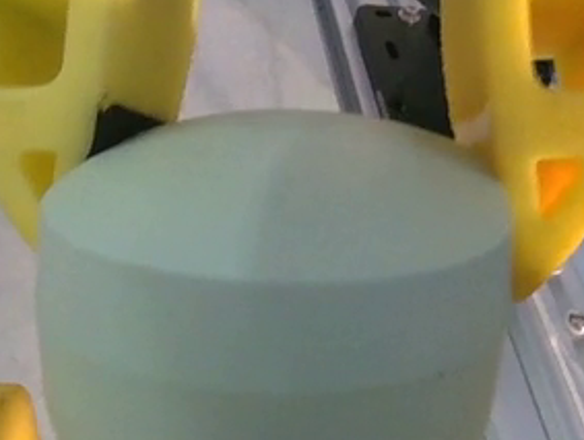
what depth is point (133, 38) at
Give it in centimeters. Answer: 8.2
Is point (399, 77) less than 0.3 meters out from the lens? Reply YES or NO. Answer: NO
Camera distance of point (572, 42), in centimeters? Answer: 8.3
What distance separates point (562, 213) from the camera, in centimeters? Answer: 7.8
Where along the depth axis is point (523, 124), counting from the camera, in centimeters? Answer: 7.6
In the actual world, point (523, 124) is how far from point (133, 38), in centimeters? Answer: 4.0
